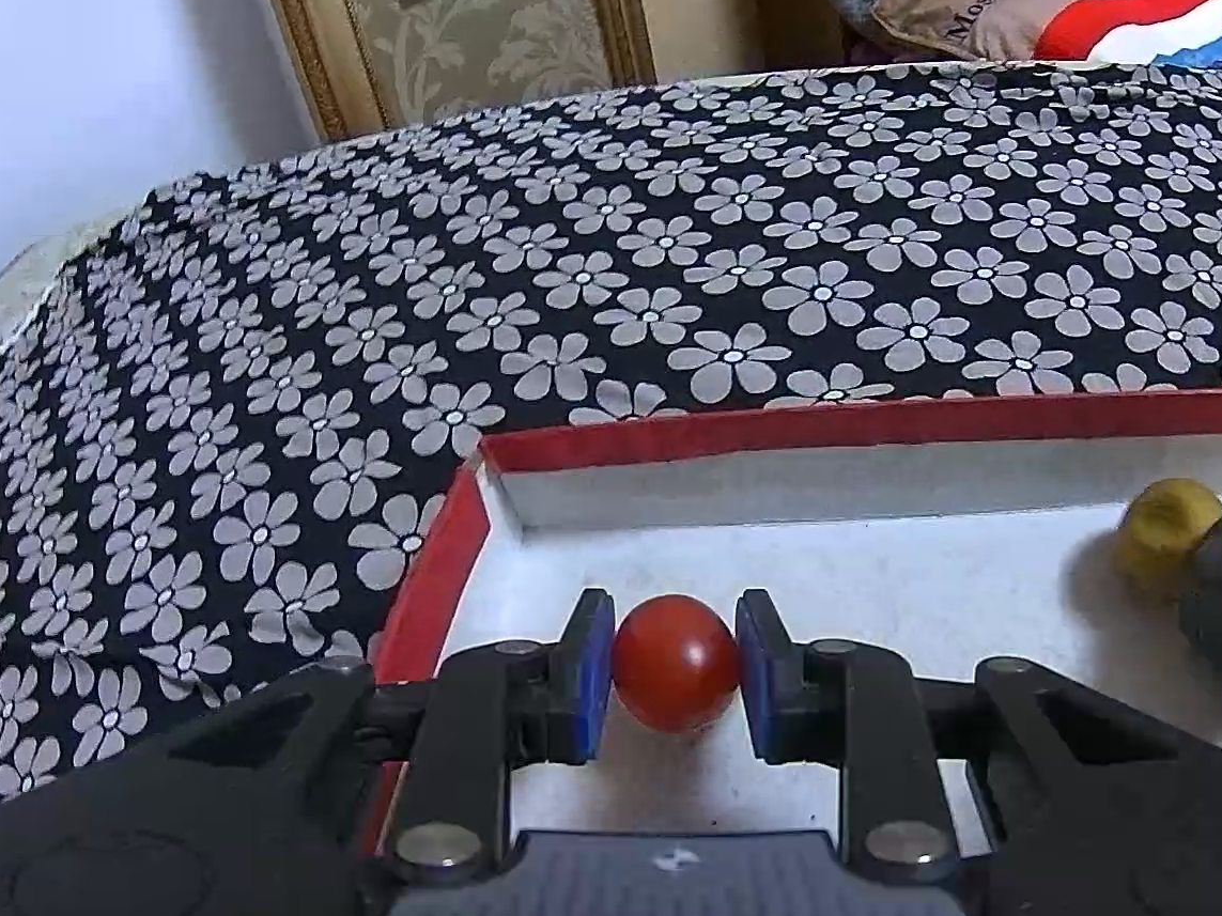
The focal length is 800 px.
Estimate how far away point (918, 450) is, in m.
0.183
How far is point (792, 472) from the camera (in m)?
0.191
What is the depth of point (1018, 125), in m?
0.365
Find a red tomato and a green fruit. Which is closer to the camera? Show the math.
Red tomato: pixel (673, 653), depth ≈ 13.1 cm
Green fruit: pixel (1165, 524), depth ≈ 15.5 cm
Comparison: 13.1 < 15.5
Answer: red tomato
